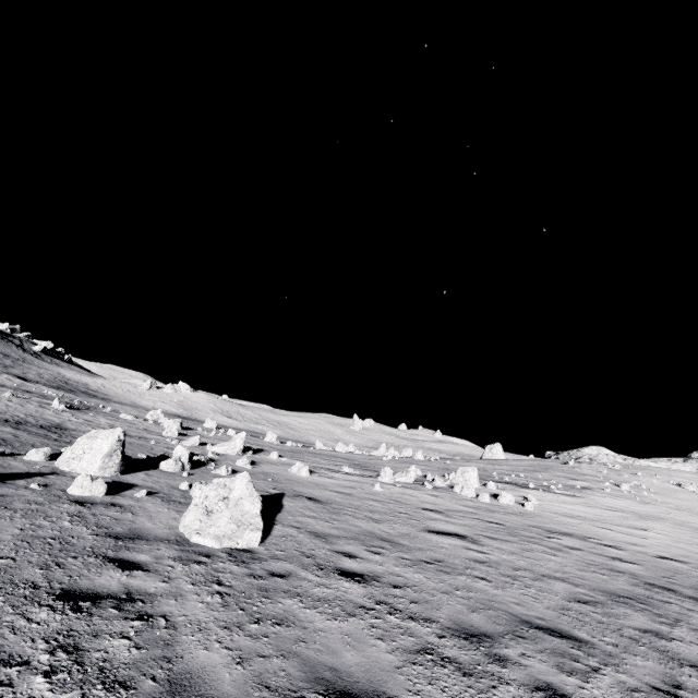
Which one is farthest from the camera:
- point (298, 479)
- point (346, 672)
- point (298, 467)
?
point (298, 467)

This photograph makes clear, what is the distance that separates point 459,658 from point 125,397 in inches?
2969

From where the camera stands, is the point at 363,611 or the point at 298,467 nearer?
the point at 363,611

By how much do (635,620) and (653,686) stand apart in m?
2.80

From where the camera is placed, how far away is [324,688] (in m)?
3.51

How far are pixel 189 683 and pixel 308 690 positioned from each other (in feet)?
3.70

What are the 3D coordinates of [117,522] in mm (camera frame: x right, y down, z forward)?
(-4449, 3339, 6699)

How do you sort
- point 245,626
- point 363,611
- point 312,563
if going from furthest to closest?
point 312,563
point 363,611
point 245,626

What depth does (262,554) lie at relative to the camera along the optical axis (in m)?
6.59

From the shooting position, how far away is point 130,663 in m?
3.31

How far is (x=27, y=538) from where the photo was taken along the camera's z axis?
5.36 metres

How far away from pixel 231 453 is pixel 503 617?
17083mm

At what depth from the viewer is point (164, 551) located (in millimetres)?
5879

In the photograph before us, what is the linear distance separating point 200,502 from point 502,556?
7967 millimetres

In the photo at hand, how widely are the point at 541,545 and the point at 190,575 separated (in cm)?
1092

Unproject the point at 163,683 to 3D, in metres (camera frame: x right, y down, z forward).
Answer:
(-1.69, 3.03, 3.16)

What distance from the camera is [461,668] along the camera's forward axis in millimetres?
4293

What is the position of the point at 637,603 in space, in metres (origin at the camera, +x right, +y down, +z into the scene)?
(6.45, 5.69, 7.80)

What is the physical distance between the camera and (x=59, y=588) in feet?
14.0

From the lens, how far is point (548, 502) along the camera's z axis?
64.8 ft

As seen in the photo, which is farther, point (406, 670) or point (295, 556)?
point (295, 556)

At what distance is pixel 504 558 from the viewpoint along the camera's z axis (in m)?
9.32

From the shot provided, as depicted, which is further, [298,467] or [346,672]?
[298,467]
